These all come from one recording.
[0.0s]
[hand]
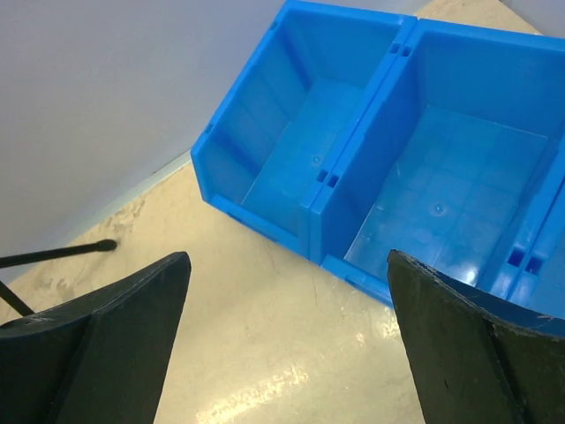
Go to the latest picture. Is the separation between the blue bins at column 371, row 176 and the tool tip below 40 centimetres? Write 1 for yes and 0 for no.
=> 1
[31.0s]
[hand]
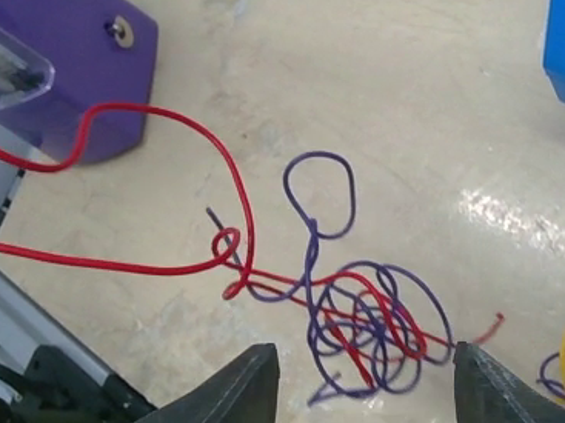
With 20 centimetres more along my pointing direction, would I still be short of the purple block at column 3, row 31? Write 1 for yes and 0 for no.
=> 1
